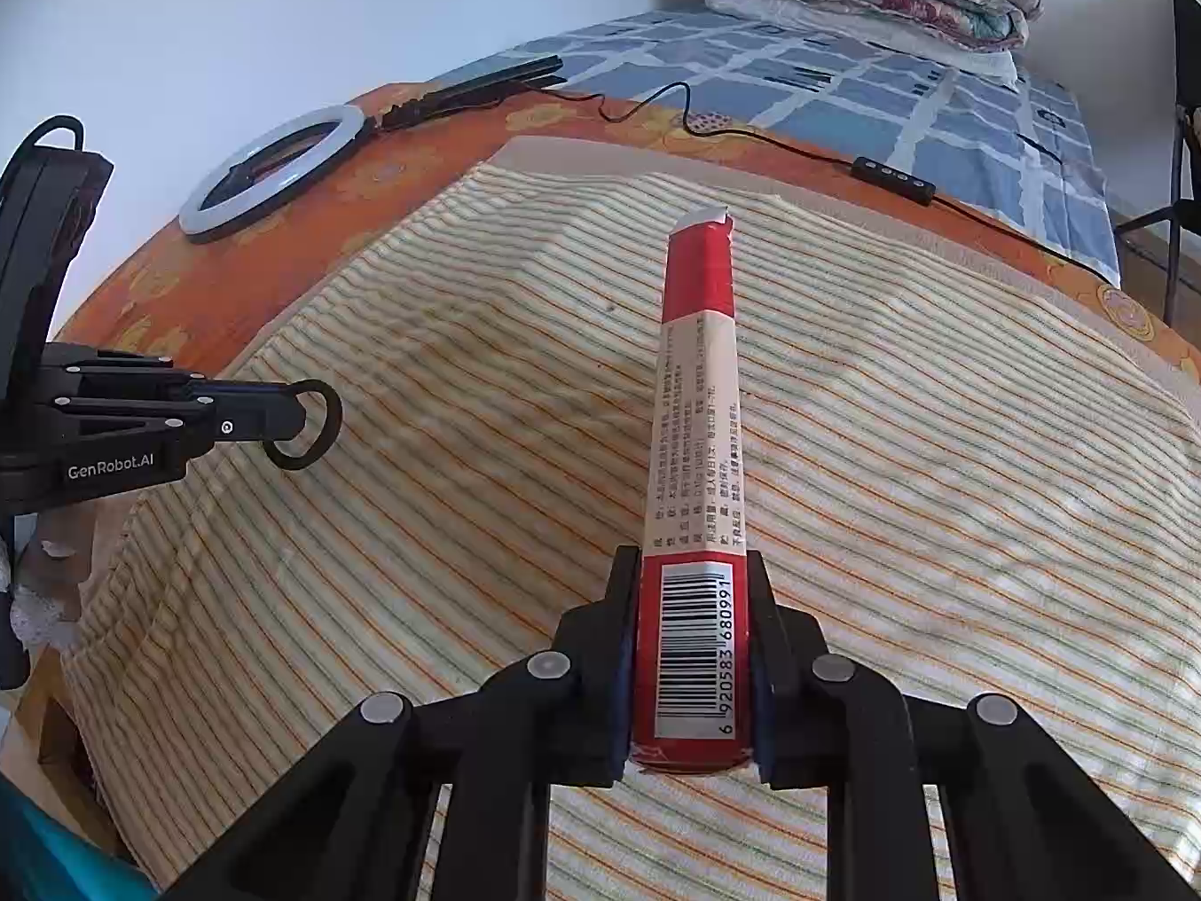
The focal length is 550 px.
Compute the depth of the red packet in camera coordinates. I need it in cm. Number only. 9.0
Judging by the image, how wide do you think the red packet is? I need it in cm. Number only. 1.9
What is the depth value of the striped cloth near (984, 501)? I need it in cm. Number only. 19.4
